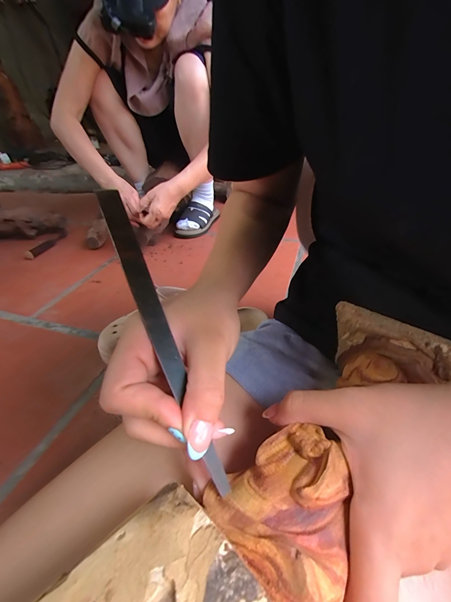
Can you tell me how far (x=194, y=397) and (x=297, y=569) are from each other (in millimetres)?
77

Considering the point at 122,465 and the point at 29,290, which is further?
the point at 29,290

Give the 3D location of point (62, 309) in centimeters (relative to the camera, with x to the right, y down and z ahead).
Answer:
(-36.4, 2.0, 59.9)

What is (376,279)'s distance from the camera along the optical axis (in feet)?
0.868

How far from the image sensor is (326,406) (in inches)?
6.15

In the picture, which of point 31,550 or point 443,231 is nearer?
point 31,550

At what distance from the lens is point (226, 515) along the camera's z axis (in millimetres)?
124

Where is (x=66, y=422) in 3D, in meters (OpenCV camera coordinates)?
(-0.226, 0.173, 0.382)

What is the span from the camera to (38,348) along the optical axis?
1.661 feet

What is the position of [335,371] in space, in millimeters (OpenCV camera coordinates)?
(104, 67, 253)

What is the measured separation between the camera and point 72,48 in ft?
2.412

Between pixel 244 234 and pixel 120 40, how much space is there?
807mm

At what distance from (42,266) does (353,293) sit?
83.1 centimetres

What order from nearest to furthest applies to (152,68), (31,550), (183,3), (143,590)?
(143,590) < (31,550) < (183,3) < (152,68)

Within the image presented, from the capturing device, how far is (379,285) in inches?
10.30

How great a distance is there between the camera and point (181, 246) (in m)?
0.820

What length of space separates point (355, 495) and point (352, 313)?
139 mm

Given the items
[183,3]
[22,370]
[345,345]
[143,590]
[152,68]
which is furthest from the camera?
[152,68]

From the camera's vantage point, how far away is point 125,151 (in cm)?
88.7

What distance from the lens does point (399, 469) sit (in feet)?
0.409

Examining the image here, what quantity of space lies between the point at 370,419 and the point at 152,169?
42.09 inches

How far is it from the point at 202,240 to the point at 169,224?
4.77 inches

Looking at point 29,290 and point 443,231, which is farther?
point 29,290
